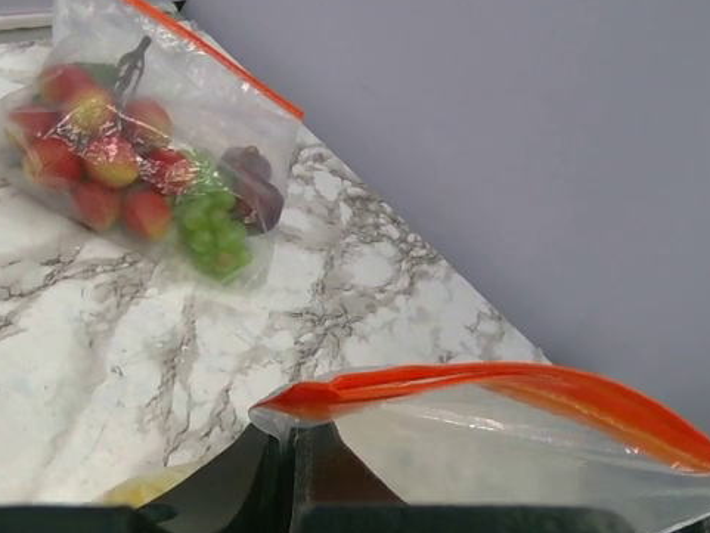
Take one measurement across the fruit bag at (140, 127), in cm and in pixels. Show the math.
Real size ≈ 20.1 cm
Endpoints: (41, 71), (282, 208)
Size in the image = √((282 - 41)² + (208 - 71)²) = 277 px
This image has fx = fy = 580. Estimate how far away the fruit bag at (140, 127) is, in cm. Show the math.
Depth = focal length × real size / size in the image = 580 × 20.1 / 277 = 42.1 cm
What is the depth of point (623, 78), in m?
0.604
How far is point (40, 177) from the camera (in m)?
0.388
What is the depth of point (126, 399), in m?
0.376
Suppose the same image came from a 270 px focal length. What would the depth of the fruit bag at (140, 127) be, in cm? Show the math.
Depth = focal length × real size / size in the image = 270 × 20.1 / 277 = 19.6 cm
